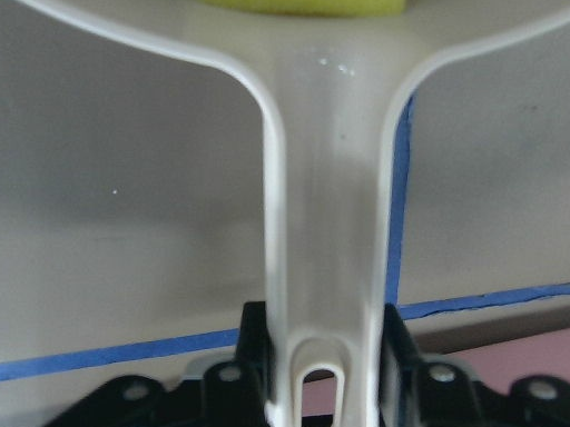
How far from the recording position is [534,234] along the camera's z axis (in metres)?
0.24

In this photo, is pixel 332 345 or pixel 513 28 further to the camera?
pixel 332 345

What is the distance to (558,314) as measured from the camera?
0.847 feet

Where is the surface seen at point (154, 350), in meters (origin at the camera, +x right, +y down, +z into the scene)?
(-0.057, 0.060, 0.222)

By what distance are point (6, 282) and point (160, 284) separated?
5.8cm

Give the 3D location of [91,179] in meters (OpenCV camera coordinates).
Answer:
(-0.071, -0.012, 0.188)

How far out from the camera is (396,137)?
203mm

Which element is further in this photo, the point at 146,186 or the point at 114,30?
the point at 146,186

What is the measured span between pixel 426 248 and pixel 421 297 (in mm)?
25

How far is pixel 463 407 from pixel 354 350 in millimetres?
49

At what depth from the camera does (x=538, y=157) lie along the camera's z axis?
0.723 feet

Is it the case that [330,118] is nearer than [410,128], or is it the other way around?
[330,118]

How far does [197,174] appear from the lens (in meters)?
0.20

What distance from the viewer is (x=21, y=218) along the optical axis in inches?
7.45

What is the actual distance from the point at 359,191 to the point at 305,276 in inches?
1.10

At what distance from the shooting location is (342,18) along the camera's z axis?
0.14 meters

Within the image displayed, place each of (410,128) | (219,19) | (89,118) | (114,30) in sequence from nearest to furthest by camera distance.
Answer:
(114,30) → (219,19) → (89,118) → (410,128)

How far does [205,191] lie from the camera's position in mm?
198

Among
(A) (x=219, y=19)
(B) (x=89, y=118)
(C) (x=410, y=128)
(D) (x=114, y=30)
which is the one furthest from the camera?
(C) (x=410, y=128)

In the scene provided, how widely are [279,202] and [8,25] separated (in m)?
0.11

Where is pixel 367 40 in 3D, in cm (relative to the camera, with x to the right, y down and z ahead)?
(2.1, -4.3, 13.0)

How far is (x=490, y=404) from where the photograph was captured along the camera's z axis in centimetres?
10.2

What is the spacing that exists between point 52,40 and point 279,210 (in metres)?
0.10
